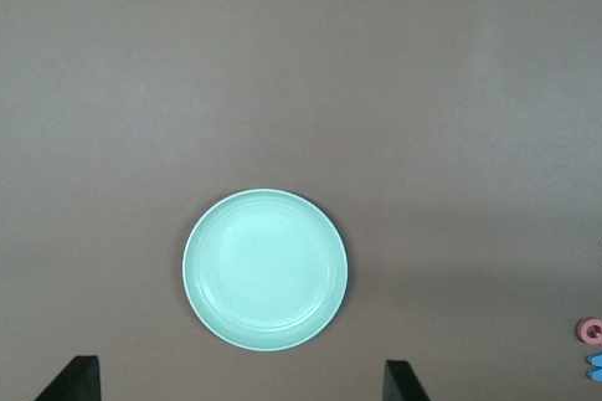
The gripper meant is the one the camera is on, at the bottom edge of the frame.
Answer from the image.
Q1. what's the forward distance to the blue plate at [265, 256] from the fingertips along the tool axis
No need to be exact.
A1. About 44 centimetres.

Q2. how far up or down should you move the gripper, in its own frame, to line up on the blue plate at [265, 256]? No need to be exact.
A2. Down 4 centimetres.

